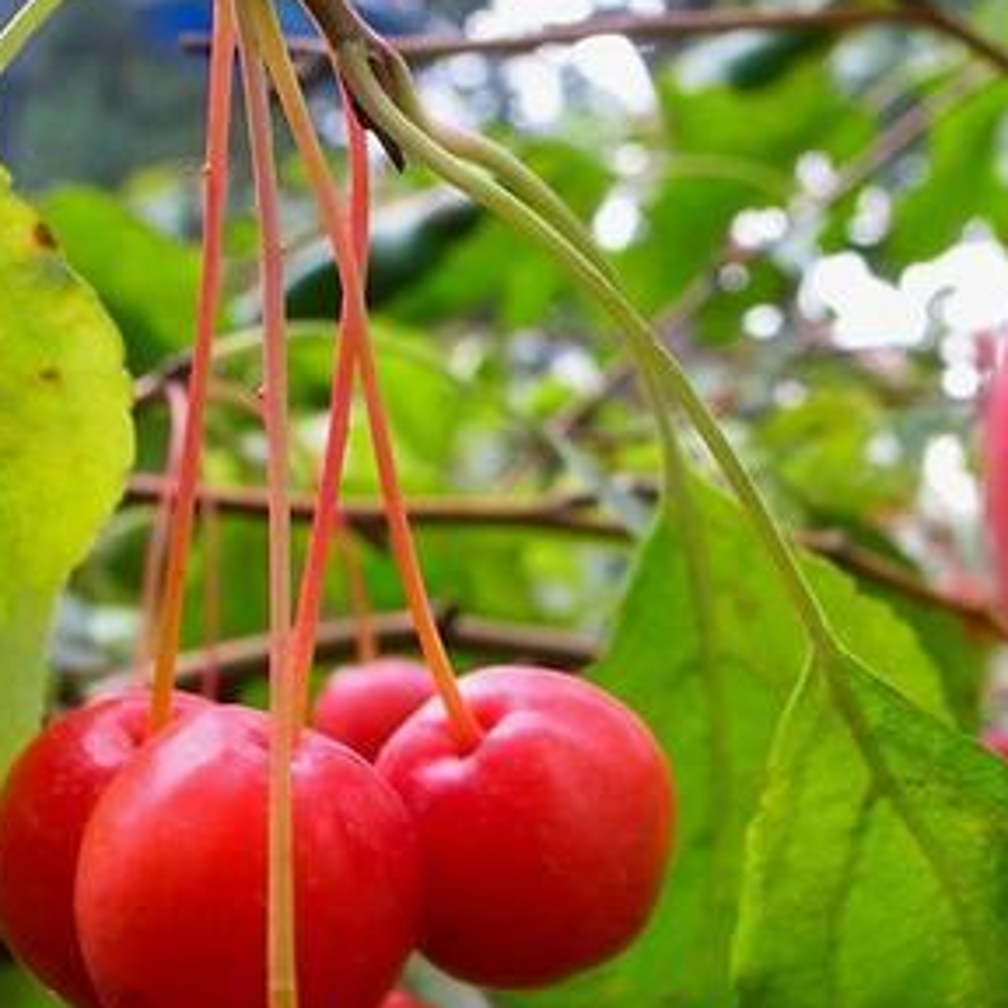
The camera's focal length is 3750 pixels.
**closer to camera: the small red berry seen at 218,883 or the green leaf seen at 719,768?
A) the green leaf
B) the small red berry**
B

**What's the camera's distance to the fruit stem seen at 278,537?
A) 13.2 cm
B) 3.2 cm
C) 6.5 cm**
A

